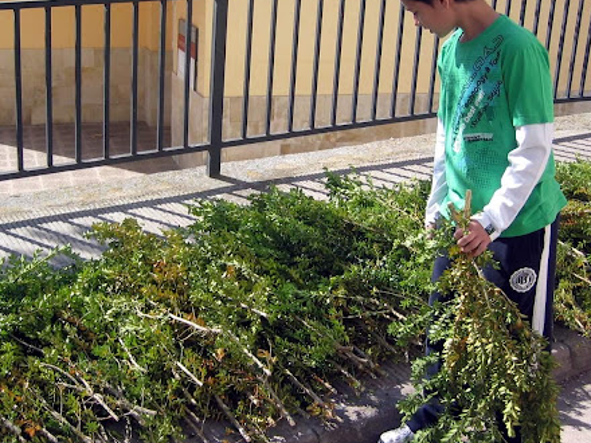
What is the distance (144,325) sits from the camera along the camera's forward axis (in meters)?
3.38

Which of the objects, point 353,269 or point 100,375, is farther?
point 353,269

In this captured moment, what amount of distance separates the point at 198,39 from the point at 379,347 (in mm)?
11485

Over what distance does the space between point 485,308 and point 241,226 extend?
5.21ft

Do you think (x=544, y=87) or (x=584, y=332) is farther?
(x=584, y=332)

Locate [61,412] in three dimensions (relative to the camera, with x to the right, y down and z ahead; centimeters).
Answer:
(-77, 63, 302)

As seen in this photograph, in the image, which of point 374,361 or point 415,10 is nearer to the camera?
point 415,10

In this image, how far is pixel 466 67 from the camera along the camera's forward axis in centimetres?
293

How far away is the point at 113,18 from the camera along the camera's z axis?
58.0 feet

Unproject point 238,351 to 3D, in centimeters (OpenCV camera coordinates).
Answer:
(-20, 46, 325)

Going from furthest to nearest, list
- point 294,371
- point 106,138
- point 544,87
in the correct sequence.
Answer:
point 106,138 → point 294,371 → point 544,87

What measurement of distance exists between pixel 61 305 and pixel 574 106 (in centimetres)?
1543

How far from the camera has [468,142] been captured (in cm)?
299

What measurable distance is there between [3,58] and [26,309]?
48.4ft

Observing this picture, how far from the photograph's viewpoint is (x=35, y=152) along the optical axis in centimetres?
1627

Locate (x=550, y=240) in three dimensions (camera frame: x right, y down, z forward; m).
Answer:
(0.85, 0.07, 3.09)

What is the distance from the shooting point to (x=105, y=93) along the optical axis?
517 cm

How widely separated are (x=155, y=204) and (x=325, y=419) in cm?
220

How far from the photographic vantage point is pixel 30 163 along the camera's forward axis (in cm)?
1542

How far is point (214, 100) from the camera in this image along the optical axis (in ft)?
18.1

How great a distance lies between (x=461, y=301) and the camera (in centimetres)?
292

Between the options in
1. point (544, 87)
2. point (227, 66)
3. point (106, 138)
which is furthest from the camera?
point (227, 66)

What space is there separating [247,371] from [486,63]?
1.35m
